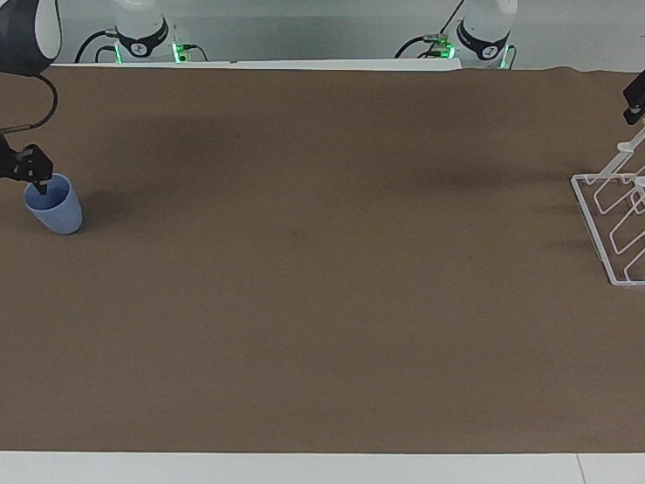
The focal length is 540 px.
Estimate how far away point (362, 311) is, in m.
0.91
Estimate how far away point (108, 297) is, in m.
0.92
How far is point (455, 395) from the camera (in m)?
0.83
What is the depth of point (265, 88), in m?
1.21
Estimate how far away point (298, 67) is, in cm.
125.1
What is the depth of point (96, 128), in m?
1.13
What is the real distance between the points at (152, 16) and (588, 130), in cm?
99.8
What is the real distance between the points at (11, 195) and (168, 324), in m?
0.42
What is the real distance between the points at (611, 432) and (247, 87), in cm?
92.0
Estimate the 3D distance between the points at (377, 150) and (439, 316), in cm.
36.2
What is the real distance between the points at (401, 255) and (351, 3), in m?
1.15
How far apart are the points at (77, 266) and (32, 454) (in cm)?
29.6
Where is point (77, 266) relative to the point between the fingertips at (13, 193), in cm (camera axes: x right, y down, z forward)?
6.2, 13.3, 9.2
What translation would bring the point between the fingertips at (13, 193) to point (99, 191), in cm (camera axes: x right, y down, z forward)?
6.5, 0.4, 18.7
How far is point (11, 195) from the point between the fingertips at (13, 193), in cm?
20.1
